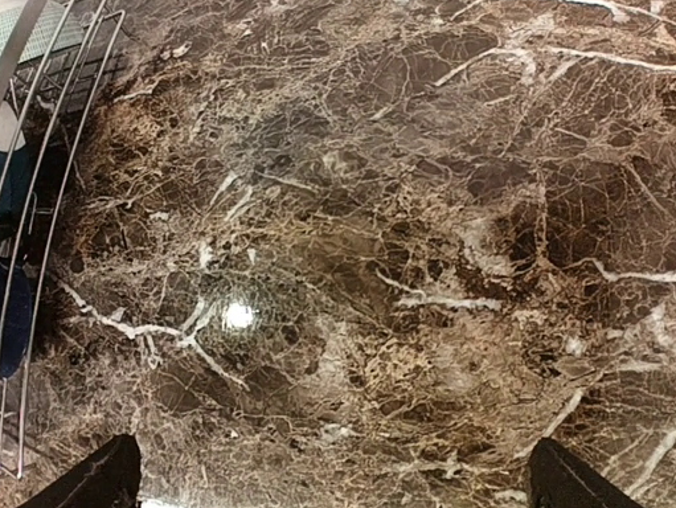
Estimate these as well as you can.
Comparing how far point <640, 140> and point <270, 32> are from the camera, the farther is point <270, 32>.
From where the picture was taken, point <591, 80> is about 8 inches away.
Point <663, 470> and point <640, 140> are 6 inches apart.
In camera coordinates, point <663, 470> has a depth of 6 inches.
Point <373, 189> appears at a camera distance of 9 inches.
